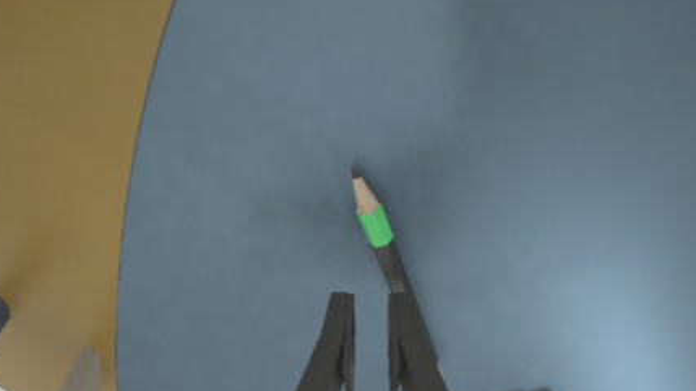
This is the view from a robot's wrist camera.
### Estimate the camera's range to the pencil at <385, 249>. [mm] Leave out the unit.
122

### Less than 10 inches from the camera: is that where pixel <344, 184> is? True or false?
true

